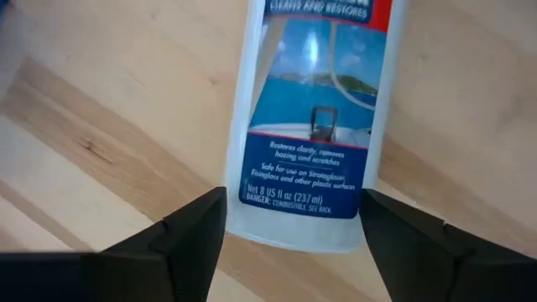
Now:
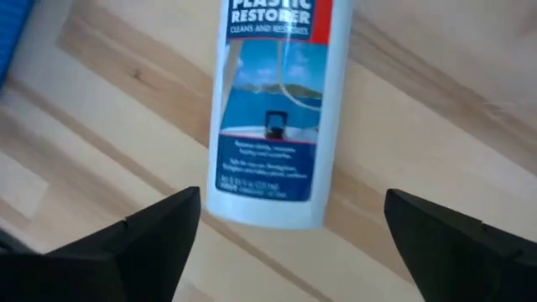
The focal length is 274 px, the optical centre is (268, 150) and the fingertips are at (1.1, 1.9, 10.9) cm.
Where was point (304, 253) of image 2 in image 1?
out of view
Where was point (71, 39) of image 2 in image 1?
[17, 105]
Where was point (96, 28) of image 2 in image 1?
[47, 94]
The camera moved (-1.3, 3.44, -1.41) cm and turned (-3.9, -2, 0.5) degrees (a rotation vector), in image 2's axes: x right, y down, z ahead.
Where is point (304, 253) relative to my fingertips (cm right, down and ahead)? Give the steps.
Match in image 1: out of view, so can't triangulate
Depth ≈ 16.6 cm
Right of the camera = (x − centre x) × depth ÷ focal length = (304 − 268) × 16.6 ÷ 274 = 2.2 cm
Down from the camera = (y − centre y) × depth ÷ focal length = (253 − 150) × 16.6 ÷ 274 = 6.2 cm
Offset = (right, down, depth) − fingertips = (2.2, 6.2, 16.6) − (1.1, 1.9, 10.9) = (1.1, 4.3, 5.7) cm
Between the fingers? no
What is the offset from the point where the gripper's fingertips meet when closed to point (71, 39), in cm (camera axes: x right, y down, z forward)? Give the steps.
Match in image 1: (17, 105)
Lens distortion: small
With the camera's turn undone = (17, 105) rotated by (3.9, 2, -0.5) degrees = (31, 89)
Shift in y = 89 − 39 = 50 px
Pixels from centre = 89 − 150 = -61 px
Depth = (focal length × move down − pixels from centre × move ahead) ÷ shift = (274 × 3.44 − (-61) × (-1.41)) ÷ 50 = (942.56 − 86.01) ÷ 50 = 856.55 ÷ 50 = 17.1 cm
Right of the camera ≈ -12.5 cm
Down from the camera ≈ -7.1 cm
Offset = (right, down, depth) − fingertips = (-12.5, -7.1, 17.1) − (1.1, 1.9, 10.9) = (-13.6, -9.0, 6.2) cm
Between the fingers? no
